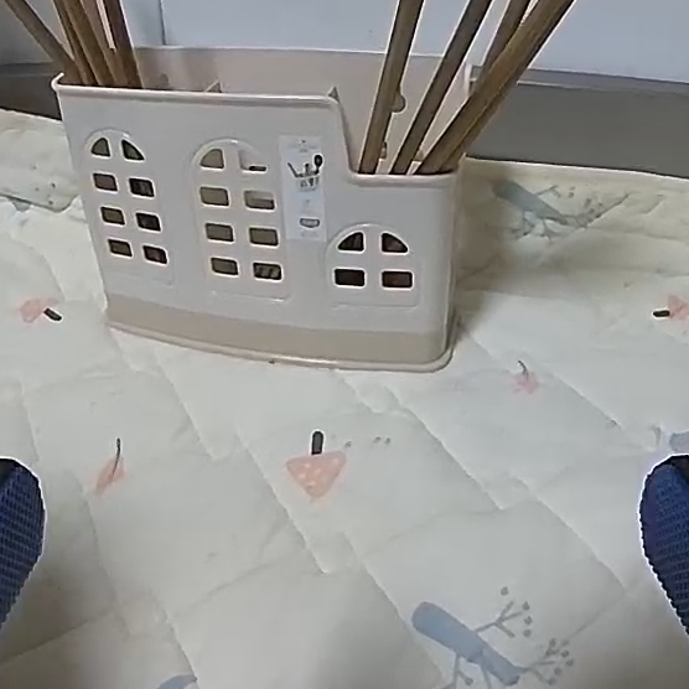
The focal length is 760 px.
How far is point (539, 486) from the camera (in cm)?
30.6
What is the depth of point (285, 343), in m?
0.380
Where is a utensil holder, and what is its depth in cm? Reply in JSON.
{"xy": [238, 231], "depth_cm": 35.3}
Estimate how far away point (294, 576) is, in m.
0.271
